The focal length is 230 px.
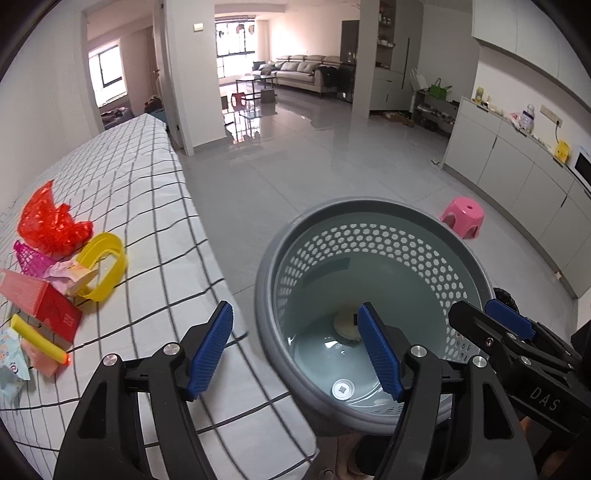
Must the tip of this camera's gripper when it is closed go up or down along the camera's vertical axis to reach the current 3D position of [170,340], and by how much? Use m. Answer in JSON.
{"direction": "down", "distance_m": 0.032}

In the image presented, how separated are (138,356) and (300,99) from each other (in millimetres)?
4385

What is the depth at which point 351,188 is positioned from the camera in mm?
1586

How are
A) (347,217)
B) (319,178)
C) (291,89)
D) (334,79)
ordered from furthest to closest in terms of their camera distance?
(291,89), (334,79), (319,178), (347,217)

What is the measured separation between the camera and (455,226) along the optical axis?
125.6 centimetres

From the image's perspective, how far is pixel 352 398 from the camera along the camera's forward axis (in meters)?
0.330

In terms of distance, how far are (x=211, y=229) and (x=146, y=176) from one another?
1027 millimetres

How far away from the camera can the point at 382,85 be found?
255.3 cm

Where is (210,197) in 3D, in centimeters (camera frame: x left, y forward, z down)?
(59.6, 148.1, -34.6)

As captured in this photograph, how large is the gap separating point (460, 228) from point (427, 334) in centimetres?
133.7

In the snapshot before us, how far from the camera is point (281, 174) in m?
1.683

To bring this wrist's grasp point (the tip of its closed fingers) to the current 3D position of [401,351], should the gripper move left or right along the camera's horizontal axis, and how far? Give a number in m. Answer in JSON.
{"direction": "right", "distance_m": 0.042}

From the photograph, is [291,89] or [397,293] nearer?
[397,293]

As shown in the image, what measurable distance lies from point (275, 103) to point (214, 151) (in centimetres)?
209.2

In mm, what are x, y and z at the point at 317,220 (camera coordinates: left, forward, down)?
(-25, 263, -31)

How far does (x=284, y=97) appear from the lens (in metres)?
3.659

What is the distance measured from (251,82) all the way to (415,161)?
14.364 ft

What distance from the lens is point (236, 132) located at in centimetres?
237.7

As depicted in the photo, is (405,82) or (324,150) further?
(405,82)

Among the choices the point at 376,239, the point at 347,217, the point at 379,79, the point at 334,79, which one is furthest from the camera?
the point at 334,79

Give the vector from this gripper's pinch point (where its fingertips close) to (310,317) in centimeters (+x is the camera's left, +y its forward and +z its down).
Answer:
(-2.7, 27.0, 9.4)

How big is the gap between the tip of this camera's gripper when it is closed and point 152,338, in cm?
11.1

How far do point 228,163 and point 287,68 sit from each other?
439.2cm

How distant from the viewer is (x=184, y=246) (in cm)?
19.3

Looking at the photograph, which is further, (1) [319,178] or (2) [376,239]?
(1) [319,178]

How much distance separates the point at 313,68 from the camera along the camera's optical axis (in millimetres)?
3699

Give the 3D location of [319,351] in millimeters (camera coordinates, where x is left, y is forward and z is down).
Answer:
(-44, 392, 195)
